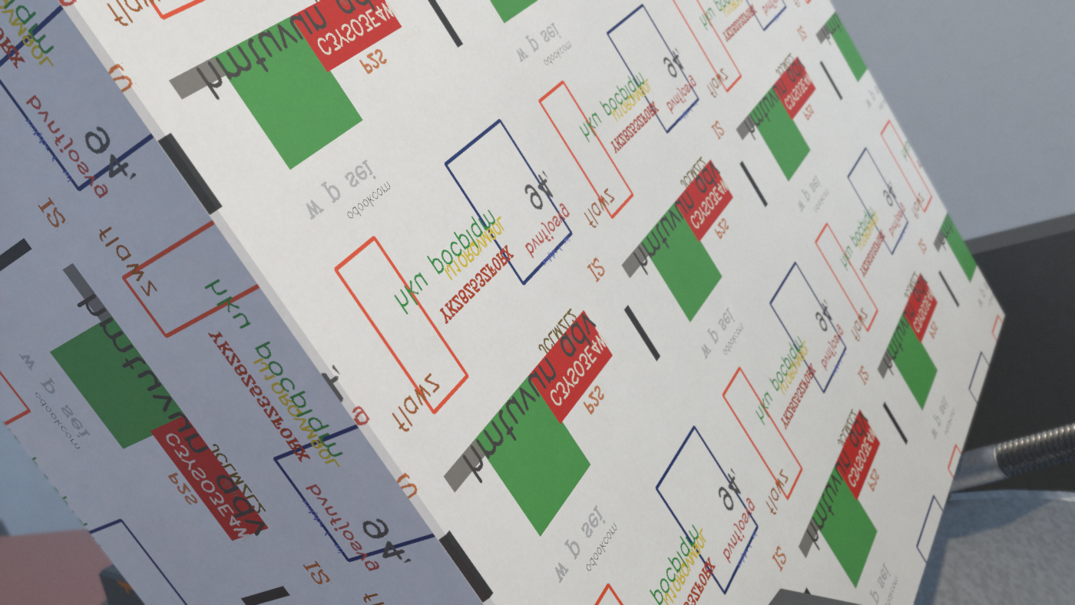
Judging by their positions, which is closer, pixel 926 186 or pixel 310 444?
pixel 310 444

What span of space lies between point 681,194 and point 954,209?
0.418 m

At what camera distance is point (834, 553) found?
218mm

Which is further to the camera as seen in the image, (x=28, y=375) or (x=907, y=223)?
(x=907, y=223)

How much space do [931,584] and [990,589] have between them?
14 millimetres

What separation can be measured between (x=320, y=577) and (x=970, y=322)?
0.188 m

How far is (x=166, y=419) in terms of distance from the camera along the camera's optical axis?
6.47 inches

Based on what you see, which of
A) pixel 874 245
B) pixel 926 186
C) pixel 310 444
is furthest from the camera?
pixel 926 186

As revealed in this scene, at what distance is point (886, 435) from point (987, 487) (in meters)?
0.124

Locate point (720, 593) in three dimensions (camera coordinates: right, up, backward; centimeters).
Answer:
(2.7, -4.4, -19.0)

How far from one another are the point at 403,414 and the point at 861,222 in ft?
0.484

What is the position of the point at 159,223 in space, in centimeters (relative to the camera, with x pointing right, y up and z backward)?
(-4.4, 0.9, -14.6)

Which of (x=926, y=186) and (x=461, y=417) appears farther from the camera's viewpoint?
(x=926, y=186)

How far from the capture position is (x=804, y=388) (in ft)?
0.750

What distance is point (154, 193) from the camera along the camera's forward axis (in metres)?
0.144

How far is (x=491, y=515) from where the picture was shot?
0.159 meters

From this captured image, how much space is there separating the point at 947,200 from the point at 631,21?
41.3 cm

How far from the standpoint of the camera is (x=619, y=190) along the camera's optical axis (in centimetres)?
20.4

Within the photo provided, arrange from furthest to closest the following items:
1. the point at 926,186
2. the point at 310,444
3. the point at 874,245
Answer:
the point at 926,186 → the point at 874,245 → the point at 310,444

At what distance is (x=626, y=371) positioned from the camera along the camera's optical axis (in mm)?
190

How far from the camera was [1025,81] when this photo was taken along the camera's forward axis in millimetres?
553

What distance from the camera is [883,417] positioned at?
248 millimetres

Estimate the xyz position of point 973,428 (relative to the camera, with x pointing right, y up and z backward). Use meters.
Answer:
(0.120, -0.035, -0.348)
